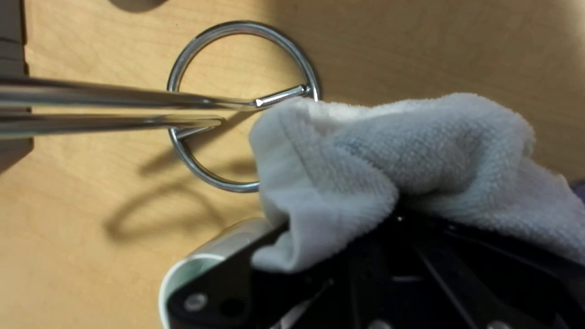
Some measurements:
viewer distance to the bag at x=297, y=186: Can't see any bag
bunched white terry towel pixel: x=401, y=160
